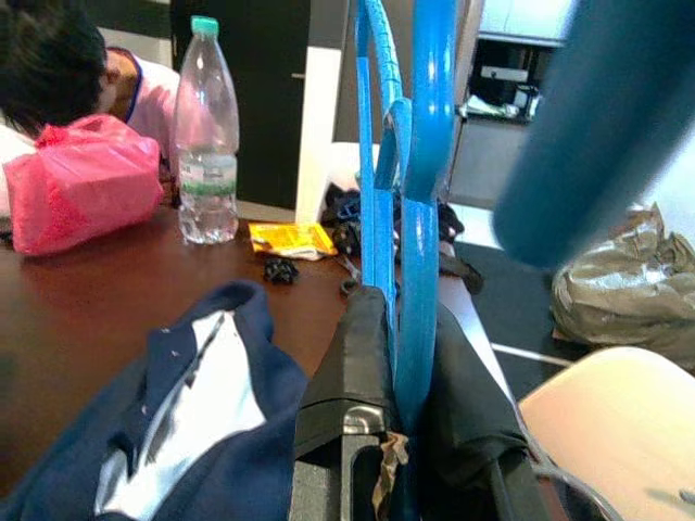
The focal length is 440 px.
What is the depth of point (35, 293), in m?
0.43
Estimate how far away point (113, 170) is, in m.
0.53
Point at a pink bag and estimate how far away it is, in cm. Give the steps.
Location: (88, 183)
Opposite edges: (69, 125), (95, 236)
Size in the image = √((95 - 69)² + (236 - 125)²) = 114 px
True size ≈ 14.3 cm
Distance = focal length · true size / size in the image = 440 · 14.3 / 114 = 55.2 cm
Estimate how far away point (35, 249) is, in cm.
49.3
